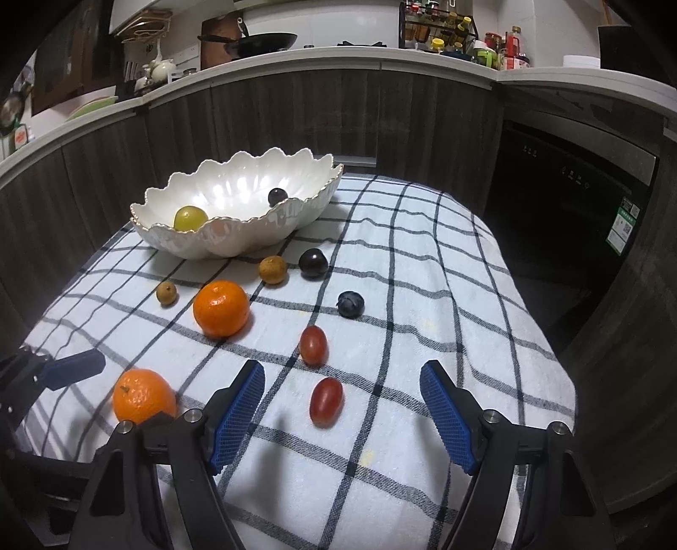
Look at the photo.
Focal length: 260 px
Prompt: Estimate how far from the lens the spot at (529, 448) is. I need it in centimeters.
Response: 5.4 centimeters

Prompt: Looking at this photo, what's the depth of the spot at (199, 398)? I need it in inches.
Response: 5.7 inches

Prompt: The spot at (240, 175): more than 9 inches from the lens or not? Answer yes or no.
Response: yes

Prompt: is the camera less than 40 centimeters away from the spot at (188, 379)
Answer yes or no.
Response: yes

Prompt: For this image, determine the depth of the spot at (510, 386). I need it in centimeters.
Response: 14.2 centimeters

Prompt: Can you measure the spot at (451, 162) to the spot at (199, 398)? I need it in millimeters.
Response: 902 millimeters

